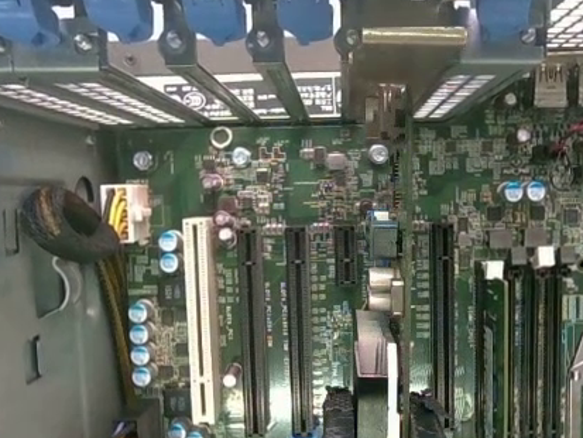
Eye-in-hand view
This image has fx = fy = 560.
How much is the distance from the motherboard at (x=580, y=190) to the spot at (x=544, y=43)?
around 12.5 centimetres

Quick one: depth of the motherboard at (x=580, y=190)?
around 22.8 centimetres

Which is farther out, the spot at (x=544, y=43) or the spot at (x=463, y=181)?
the spot at (x=463, y=181)

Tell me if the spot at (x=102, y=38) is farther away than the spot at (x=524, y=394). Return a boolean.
false

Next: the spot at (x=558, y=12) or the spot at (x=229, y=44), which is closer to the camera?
the spot at (x=229, y=44)

